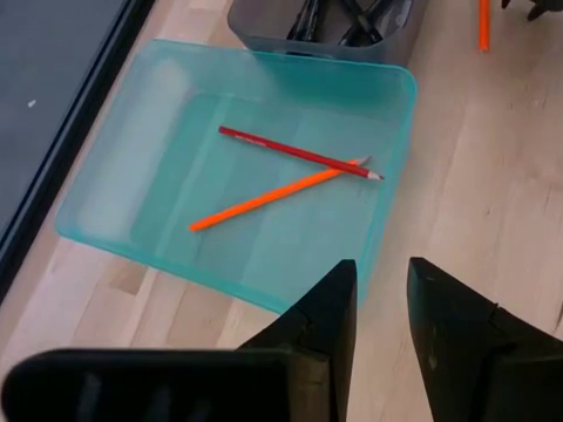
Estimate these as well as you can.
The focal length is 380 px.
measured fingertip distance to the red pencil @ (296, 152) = 0.25 m
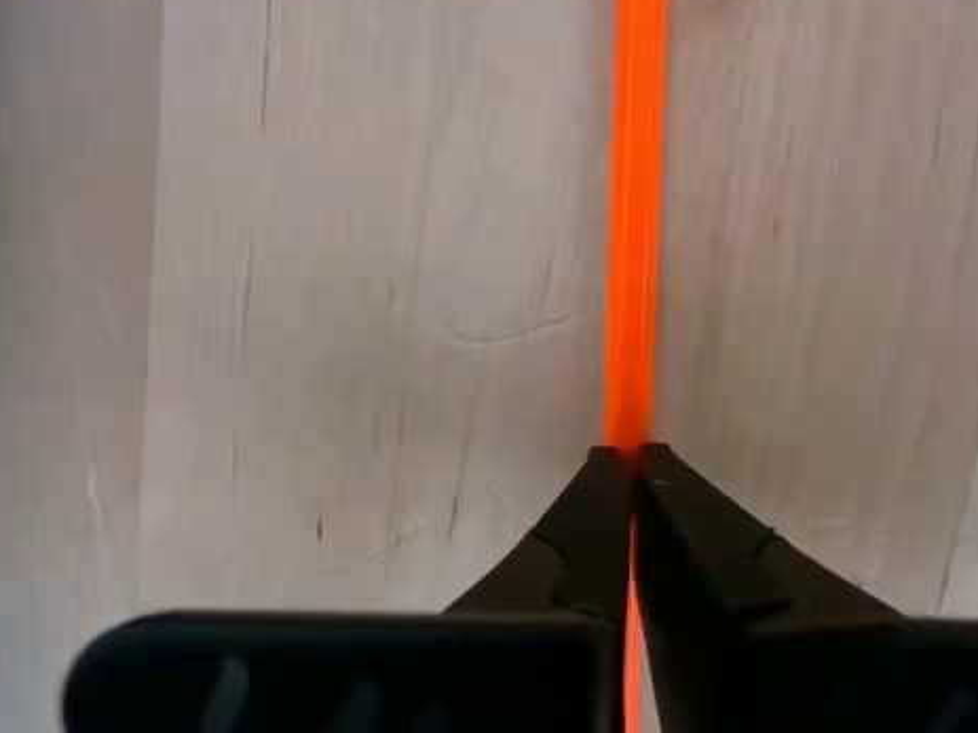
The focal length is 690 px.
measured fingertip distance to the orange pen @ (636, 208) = 0.04 m
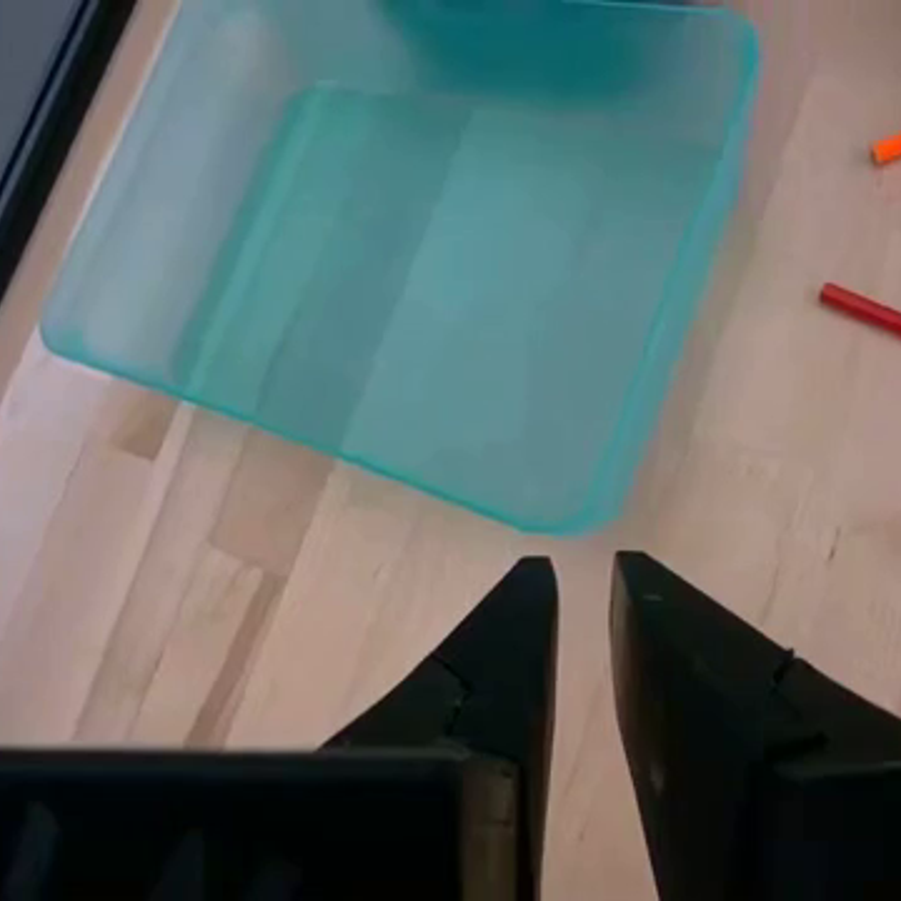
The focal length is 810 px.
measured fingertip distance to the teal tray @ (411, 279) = 0.28 m
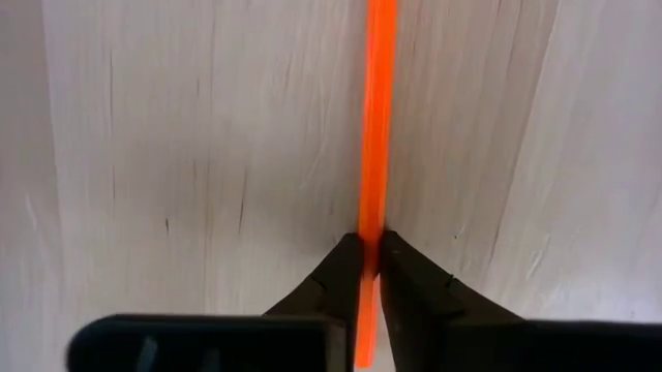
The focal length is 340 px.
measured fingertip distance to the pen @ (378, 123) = 0.04 m
